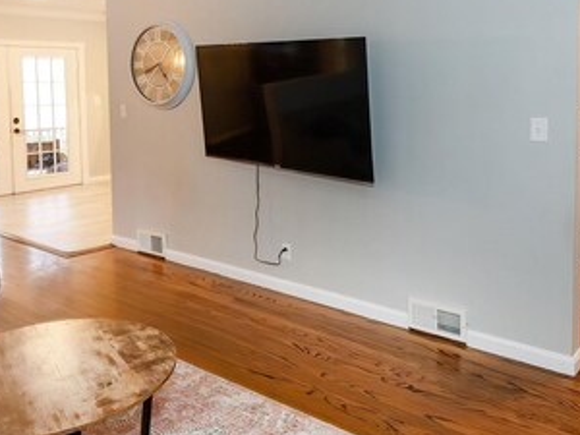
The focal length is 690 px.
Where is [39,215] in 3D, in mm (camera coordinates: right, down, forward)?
(-2724, -16, 7625)

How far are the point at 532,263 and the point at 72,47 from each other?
7601 mm

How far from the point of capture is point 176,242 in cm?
561

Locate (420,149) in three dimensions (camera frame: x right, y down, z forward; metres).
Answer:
(0.73, -0.38, 3.84)

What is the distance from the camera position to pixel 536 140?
132 inches

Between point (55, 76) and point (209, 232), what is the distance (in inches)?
199

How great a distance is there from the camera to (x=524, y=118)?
3.39m

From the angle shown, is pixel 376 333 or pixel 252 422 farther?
pixel 376 333

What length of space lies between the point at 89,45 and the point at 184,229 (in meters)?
5.07

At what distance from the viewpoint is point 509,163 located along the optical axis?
3477mm

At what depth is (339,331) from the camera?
405cm

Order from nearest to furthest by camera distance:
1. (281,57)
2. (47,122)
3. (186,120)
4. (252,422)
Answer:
(252,422)
(281,57)
(186,120)
(47,122)

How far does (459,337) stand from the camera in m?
3.80

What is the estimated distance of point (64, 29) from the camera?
9.22 metres

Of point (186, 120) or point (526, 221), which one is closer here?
point (526, 221)

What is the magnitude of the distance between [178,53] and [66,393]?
344 cm

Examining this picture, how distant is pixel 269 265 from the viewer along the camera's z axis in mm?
4870

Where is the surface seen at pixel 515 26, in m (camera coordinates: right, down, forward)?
(1.10, -0.93, 3.37)

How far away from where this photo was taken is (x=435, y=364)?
3.54 metres

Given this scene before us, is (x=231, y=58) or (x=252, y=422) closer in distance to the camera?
(x=252, y=422)

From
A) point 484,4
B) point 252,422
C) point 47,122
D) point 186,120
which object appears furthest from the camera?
point 47,122

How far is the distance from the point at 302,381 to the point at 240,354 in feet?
1.62

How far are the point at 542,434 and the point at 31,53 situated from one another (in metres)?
8.02
